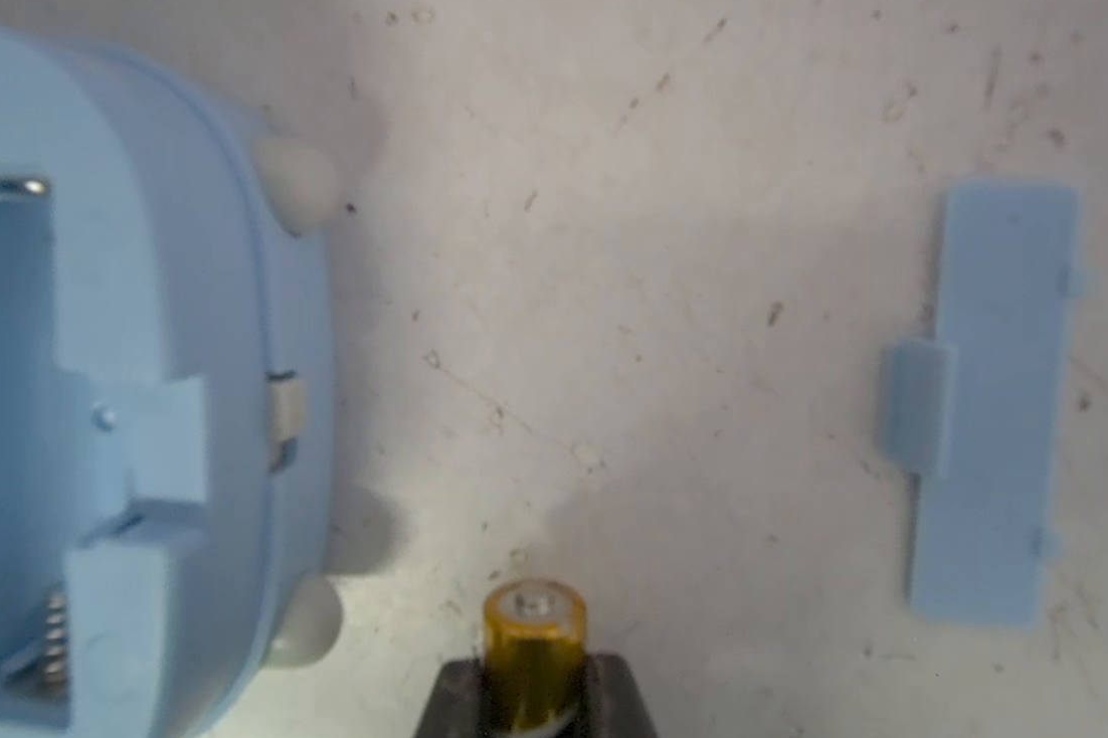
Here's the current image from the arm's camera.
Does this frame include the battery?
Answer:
yes
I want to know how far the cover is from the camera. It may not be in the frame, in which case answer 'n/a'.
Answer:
approx. 9.4 centimeters
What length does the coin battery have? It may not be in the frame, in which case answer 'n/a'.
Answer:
n/a
